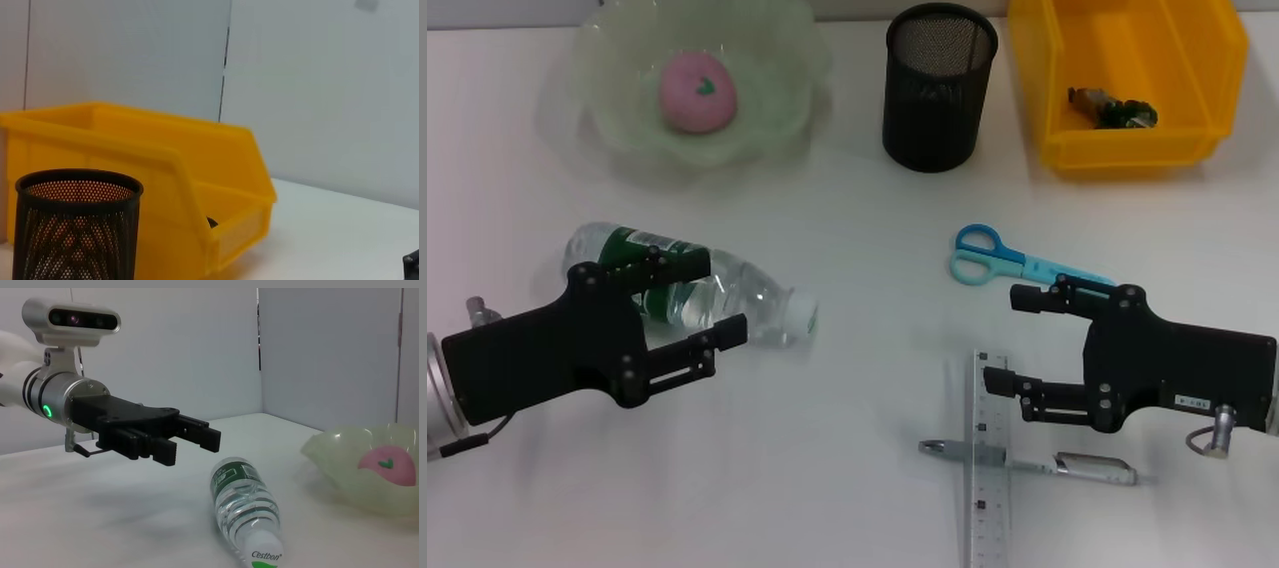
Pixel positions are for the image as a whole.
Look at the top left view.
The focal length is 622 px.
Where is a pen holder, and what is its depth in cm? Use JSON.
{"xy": [77, 270], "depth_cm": 39.0}
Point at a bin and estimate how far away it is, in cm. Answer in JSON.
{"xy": [138, 187], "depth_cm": 42.5}
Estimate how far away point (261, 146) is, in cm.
92.9
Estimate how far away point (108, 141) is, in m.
0.496
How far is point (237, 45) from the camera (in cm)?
93.0
